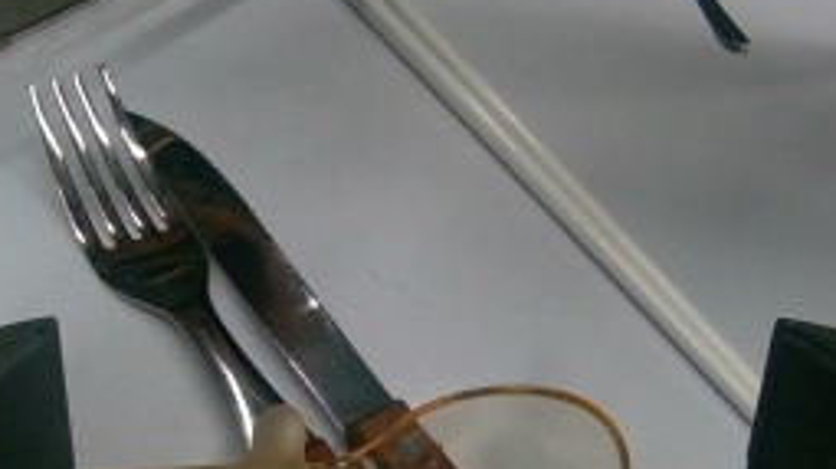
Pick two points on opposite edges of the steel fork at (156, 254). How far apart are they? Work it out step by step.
Actual span ≈ 2.1 cm
Endpoints: (107, 282), (191, 236)
Span in the image = √((191 − 107)² + (282 − 236)²) = 96 px
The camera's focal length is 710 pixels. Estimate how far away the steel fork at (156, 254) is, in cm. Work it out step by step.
Depth = focal length × actual span / span in the image = 710 × 2.1 / 96 = 15.5 cm
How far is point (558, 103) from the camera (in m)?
0.230
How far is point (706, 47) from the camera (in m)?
0.272
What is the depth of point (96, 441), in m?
0.131
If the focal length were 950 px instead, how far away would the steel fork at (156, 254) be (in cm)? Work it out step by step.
Depth = focal length × actual span / span in the image = 950 × 2.1 / 96 = 20.8 cm
